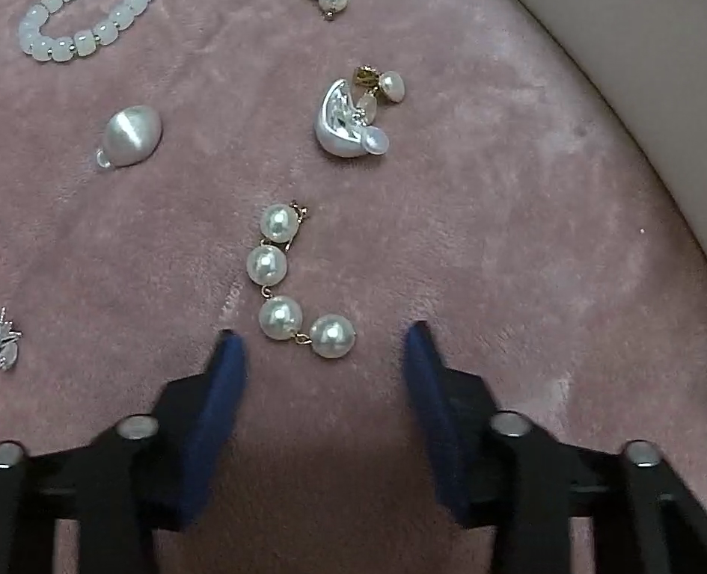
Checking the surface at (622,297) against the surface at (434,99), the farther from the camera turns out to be the surface at (434,99).
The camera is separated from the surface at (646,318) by 0.126 m.
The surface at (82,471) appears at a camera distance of 0.066 m.
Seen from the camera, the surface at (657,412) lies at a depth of 0.116 m.
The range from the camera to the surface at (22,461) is 0.066 m.
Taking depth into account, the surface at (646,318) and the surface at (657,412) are 0.030 m apart.
